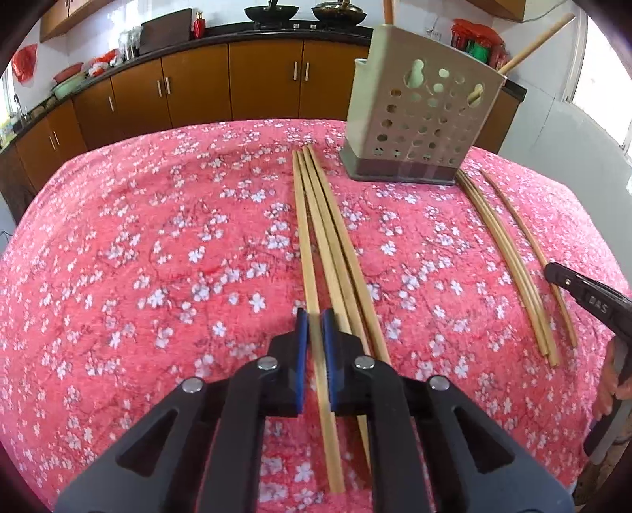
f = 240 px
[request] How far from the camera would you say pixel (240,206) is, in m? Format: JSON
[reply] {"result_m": 0.177}
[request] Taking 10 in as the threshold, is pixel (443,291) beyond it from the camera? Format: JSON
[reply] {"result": false}
